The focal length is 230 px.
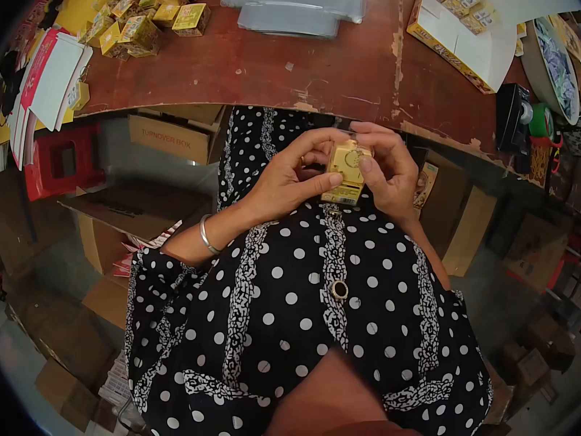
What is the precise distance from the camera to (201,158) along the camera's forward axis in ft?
2.464

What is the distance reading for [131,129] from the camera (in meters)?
0.678

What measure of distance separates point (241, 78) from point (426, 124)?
1.000ft

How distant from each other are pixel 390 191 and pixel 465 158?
1.124 metres

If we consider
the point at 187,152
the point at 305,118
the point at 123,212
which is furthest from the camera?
the point at 187,152

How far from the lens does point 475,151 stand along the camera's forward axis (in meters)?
0.307

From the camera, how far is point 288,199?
260 mm

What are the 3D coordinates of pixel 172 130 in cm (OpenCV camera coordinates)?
(-44.1, -31.4, 70.0)

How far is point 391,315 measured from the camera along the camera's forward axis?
17.4 cm

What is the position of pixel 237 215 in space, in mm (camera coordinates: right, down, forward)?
(-67, -3, 281)

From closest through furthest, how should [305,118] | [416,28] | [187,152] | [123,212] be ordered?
[416,28], [305,118], [123,212], [187,152]

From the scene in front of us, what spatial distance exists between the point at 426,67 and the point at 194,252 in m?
0.479

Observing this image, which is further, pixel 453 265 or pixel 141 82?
pixel 453 265

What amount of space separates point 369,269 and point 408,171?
13.0 centimetres

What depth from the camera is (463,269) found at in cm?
79.4

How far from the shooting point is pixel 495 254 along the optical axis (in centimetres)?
96.4

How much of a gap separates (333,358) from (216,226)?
0.216 m

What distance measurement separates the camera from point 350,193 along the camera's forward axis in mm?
279

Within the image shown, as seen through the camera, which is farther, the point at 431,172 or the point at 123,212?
the point at 431,172

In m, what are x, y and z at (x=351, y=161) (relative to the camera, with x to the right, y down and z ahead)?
(0.070, -0.066, 0.249)

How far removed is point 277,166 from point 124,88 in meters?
0.337

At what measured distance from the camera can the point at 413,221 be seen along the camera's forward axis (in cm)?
28.5
